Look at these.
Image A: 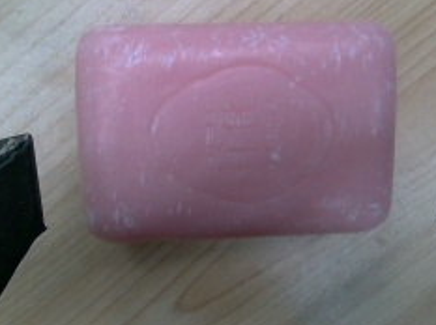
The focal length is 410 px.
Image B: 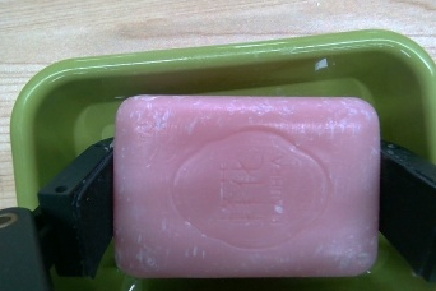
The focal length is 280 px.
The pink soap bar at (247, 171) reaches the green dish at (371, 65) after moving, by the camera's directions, 4.3 centimetres right, 3.3 centimetres up and 2.0 centimetres forward.
